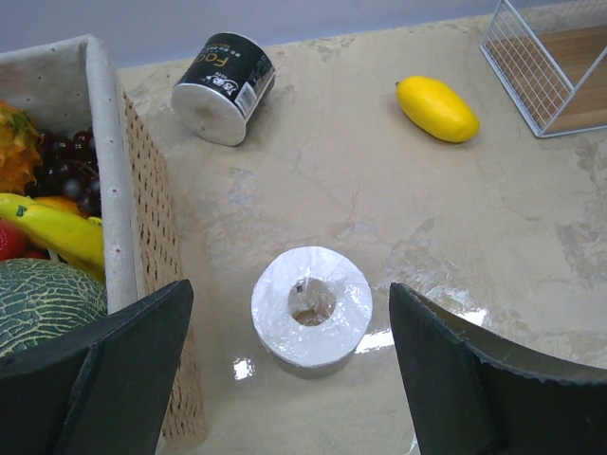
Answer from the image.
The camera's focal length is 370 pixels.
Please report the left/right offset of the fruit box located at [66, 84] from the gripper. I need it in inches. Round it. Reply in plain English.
Maybe 9 inches to the left.
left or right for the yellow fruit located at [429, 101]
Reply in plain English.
That's right.
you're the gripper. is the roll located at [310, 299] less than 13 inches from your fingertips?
yes
